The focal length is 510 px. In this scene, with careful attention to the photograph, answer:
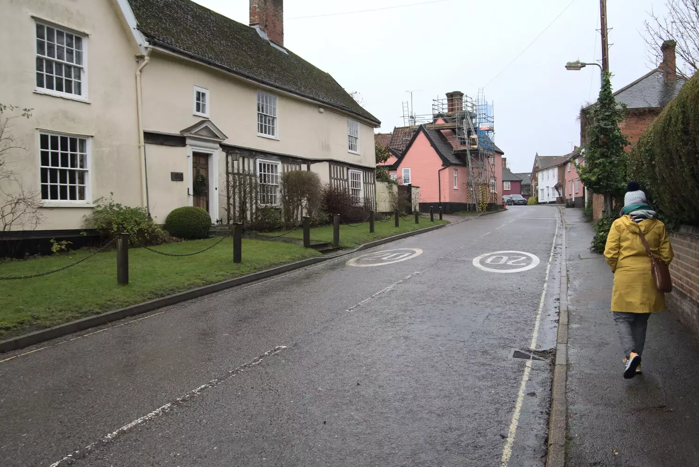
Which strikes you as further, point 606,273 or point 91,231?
point 91,231

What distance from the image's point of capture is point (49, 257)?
12489 mm

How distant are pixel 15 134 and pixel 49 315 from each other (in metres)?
7.00

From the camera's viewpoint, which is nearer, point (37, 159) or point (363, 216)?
point (37, 159)

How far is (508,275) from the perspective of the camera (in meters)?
11.3

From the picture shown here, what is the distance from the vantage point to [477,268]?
39.5 feet

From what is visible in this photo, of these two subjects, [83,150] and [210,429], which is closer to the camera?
[210,429]

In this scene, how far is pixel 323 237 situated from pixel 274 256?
13.3 ft

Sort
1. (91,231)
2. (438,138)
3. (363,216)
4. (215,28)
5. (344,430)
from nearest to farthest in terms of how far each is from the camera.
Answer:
(344,430) < (91,231) < (215,28) < (363,216) < (438,138)

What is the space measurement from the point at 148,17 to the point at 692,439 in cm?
1834

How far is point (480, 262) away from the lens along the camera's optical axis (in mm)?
13011

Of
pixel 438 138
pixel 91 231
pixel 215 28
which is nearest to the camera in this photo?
pixel 91 231

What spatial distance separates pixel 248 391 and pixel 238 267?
7.11 meters

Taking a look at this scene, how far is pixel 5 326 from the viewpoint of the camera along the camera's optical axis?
23.0ft

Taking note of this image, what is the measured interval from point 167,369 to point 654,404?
4842 millimetres

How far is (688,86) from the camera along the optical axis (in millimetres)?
5526

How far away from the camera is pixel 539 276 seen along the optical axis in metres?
11.2

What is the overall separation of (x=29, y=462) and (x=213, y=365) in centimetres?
222

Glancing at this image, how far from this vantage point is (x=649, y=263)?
200 inches

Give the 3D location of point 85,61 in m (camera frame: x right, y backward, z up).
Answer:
(-7.33, -14.16, 4.77)

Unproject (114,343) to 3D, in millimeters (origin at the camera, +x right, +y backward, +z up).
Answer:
(-3127, -6826, -1462)

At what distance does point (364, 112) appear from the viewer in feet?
95.8

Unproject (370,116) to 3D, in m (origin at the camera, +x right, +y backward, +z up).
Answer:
(1.24, -29.49, 6.80)
